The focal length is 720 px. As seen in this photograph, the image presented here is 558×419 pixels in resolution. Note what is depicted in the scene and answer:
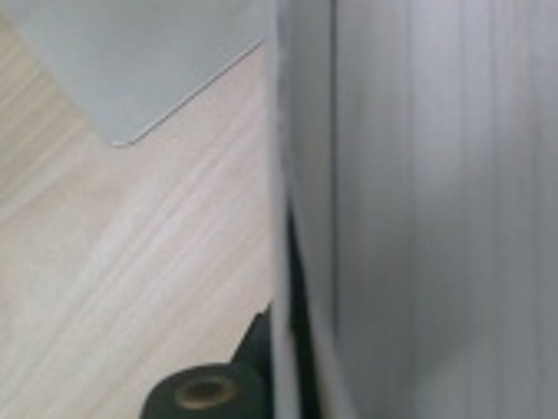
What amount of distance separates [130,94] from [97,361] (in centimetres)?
10.0

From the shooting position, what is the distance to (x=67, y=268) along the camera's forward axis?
28.7 cm

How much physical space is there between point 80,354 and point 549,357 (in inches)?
9.53

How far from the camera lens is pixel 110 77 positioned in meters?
0.285

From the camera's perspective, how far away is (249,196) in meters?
0.277

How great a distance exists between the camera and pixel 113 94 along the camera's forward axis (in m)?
0.285

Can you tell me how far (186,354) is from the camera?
0.916ft

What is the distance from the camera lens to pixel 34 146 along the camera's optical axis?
0.289 meters

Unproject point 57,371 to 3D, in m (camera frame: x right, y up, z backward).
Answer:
(-0.079, -0.060, -0.286)

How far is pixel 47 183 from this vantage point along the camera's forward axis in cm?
28.8

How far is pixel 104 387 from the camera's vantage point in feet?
0.930

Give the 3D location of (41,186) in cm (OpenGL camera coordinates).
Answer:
(-8.4, 0.8, -28.9)

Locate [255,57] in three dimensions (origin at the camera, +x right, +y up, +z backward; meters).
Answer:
(-0.007, 0.057, -0.278)

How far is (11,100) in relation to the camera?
0.291 meters

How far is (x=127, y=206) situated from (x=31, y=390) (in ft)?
0.251
